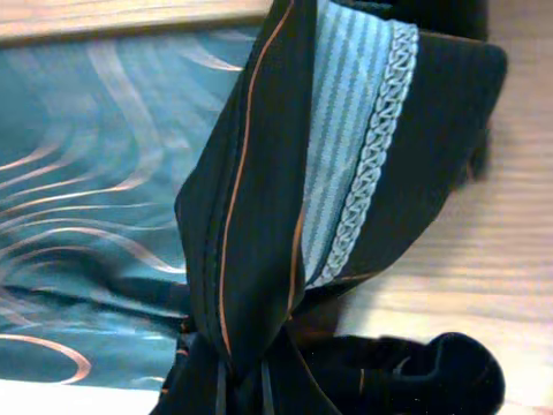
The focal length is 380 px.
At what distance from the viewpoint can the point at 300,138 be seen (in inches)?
3.11

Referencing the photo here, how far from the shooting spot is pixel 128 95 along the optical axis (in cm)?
14.7

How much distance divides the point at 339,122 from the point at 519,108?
89 mm

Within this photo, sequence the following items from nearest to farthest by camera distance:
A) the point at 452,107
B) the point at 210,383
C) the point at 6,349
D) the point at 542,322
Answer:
the point at 210,383 → the point at 452,107 → the point at 542,322 → the point at 6,349

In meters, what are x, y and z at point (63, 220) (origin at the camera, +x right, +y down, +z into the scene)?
(-0.105, 0.007, 0.176)

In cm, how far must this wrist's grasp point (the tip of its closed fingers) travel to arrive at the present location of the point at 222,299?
2.4

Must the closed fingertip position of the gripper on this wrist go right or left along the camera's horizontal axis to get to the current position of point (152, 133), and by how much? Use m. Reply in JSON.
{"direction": "left", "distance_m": 0.044}

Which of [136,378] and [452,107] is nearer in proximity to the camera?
[452,107]

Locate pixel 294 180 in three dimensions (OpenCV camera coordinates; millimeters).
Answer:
(4, -6, 80)

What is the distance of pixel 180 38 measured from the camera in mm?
137

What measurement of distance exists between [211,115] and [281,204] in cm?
8.5

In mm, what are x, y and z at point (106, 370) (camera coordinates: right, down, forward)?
(-104, 100, 220)

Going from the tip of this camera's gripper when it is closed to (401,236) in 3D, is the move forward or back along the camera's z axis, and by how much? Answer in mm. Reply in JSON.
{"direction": "forward", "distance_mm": 32}

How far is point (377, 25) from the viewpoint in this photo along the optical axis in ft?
0.323

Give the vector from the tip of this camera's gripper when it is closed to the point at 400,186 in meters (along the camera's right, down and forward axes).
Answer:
(0.046, -0.041, 0.020)

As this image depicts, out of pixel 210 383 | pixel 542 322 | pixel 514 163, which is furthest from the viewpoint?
pixel 542 322

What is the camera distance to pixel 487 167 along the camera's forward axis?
159mm

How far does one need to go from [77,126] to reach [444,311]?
0.195m

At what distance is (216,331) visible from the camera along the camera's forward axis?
7.6 cm

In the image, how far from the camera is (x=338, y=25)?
0.312 ft

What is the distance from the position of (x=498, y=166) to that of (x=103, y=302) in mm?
199

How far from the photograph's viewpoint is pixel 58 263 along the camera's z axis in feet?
0.611

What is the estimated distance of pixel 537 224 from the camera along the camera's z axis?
0.171 m

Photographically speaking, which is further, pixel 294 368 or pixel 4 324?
pixel 4 324

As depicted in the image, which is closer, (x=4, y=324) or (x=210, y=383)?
(x=210, y=383)

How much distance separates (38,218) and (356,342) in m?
0.177

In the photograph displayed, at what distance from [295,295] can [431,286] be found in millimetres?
127
